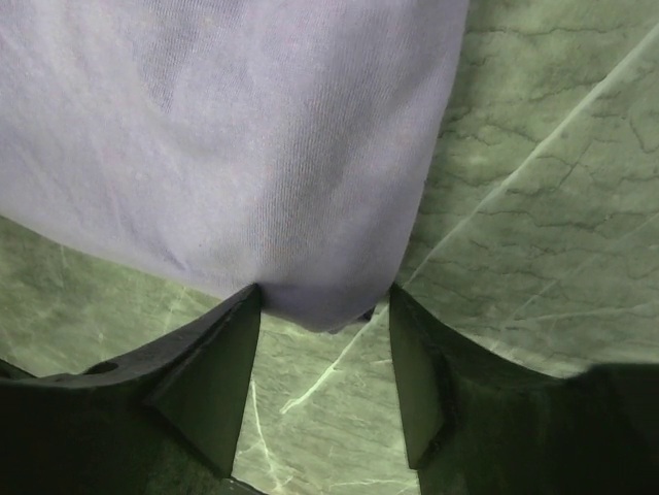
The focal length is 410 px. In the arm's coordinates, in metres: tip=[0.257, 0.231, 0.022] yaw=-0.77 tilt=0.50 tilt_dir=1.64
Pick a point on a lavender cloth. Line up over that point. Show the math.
Lavender cloth: pixel (218, 146)
Where the gripper would land: (323, 295)
Gap right in the picture ≈ -0.030 m
Gap up in the picture ≈ 0.056 m
Picture right, in the arm's axes = (cos(yaw), sin(yaw)) = (cos(-0.77), sin(-0.77)) = (0.718, -0.696)
Picture up, in the arm's axes = (-sin(yaw), cos(yaw)) = (0.696, 0.718)
Move = gap right × picture right + gap up × picture up = -0.030 × (0.718, -0.696) + 0.056 × (0.696, 0.718) = (0.017, 0.061) m
Goal = tip + move = (0.257, 0.231) + (0.017, 0.061) = (0.274, 0.292) m
Distance to move = √(0.017² + 0.061²) = 0.063 m
Lined up already (within 0.02 m)? 0.063 ≥ 0.02, so no
